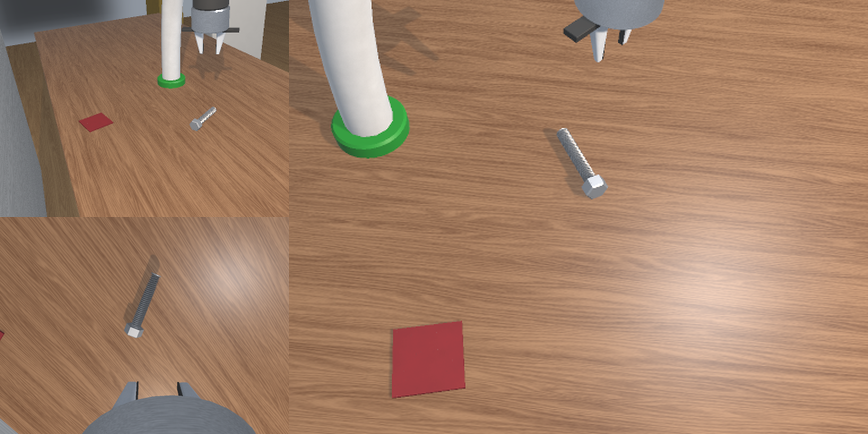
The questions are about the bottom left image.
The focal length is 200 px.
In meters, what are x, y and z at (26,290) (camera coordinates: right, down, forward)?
(-0.181, -0.054, 0.301)

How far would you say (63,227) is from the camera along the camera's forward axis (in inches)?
10.87

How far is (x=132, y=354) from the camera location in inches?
13.03

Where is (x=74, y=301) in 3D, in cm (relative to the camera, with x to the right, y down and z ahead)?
(-10.9, -3.8, 30.6)

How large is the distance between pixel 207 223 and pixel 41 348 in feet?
1.052

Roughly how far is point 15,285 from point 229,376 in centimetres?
37.9

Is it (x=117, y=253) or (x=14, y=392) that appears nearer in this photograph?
(x=117, y=253)

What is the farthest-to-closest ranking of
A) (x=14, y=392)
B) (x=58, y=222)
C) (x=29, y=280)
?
(x=14, y=392), (x=29, y=280), (x=58, y=222)

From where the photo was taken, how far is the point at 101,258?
11.34 inches

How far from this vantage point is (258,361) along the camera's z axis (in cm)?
33.4

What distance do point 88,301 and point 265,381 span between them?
0.332 meters

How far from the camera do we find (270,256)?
286 millimetres

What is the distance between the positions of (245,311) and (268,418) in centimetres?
21.8

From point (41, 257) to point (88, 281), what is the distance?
0.241 ft

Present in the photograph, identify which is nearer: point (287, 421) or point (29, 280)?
point (29, 280)

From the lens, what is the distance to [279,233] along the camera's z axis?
0.277 m

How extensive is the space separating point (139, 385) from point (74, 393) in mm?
117

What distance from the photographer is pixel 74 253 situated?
0.938ft

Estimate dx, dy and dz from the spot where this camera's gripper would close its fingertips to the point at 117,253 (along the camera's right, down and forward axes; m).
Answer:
(-0.048, -0.145, 0.152)

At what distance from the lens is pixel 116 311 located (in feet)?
1.018

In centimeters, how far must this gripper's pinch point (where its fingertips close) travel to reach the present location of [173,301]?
19.2

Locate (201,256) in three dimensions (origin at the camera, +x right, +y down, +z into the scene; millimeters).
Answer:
(84, -101, 286)

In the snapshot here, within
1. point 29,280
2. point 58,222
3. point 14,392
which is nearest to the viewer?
point 58,222

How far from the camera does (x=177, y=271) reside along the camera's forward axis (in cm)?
29.2

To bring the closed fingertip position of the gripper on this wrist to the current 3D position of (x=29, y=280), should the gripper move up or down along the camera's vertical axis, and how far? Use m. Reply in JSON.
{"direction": "up", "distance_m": 0.108}

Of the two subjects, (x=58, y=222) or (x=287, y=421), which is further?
(x=287, y=421)

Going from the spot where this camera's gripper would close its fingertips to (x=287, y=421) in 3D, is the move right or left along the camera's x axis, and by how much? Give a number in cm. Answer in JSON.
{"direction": "right", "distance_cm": 26.0}
